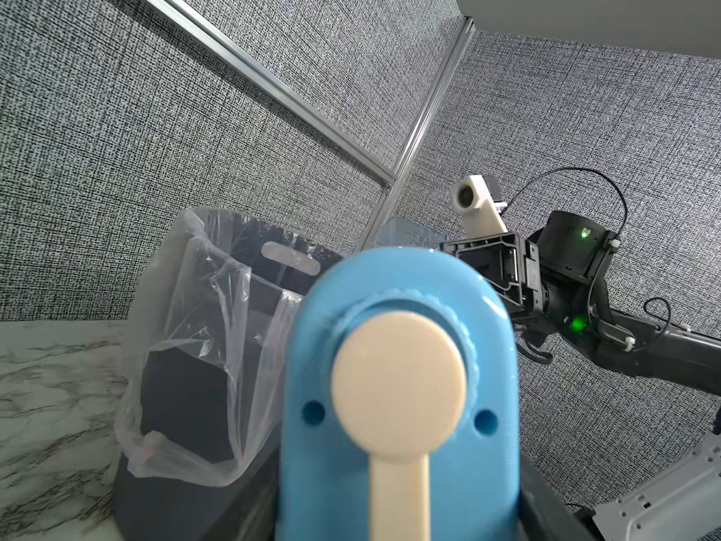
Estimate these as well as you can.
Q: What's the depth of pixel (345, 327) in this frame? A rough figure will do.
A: about 7 cm
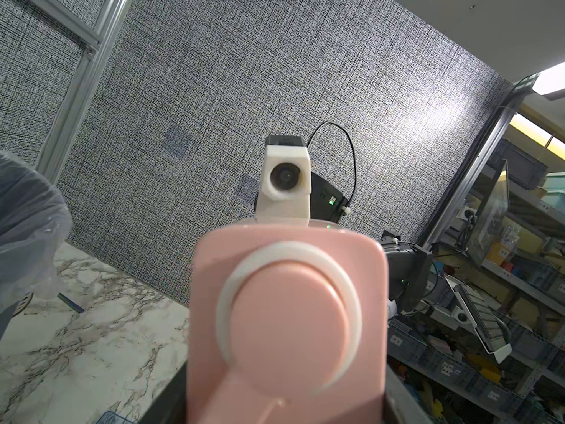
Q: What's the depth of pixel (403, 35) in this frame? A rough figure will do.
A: about 66 cm
